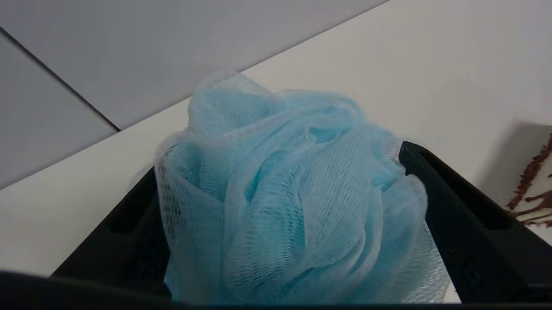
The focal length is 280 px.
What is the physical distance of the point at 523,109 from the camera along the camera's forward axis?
0.214 m

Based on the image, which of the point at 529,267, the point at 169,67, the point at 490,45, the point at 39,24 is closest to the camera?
the point at 529,267

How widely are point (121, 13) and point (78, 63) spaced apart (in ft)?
0.142

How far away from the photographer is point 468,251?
7.8 centimetres

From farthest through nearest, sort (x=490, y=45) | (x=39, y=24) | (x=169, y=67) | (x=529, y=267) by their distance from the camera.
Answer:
(x=490, y=45), (x=169, y=67), (x=39, y=24), (x=529, y=267)

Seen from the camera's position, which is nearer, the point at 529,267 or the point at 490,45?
the point at 529,267

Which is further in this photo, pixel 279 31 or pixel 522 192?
pixel 279 31

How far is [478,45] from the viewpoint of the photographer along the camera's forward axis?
0.801 ft

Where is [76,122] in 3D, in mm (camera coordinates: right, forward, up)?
(-148, 208, 23)

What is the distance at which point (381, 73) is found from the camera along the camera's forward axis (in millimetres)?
238

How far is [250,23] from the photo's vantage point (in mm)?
216

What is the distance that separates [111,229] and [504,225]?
10.9cm

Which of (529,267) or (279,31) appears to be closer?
(529,267)

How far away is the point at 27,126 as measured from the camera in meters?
0.189

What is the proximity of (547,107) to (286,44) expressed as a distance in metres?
0.212

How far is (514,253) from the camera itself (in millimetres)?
67

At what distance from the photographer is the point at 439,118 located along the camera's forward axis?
0.707 ft

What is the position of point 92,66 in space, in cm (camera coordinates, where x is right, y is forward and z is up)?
(-11.8, 17.9, 5.7)

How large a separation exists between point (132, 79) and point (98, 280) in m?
0.177

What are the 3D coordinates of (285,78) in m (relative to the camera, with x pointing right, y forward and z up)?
(0.011, 0.245, 0.065)

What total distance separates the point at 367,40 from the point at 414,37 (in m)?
0.043

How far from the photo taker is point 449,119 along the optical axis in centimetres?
21.5

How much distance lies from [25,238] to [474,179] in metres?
0.323
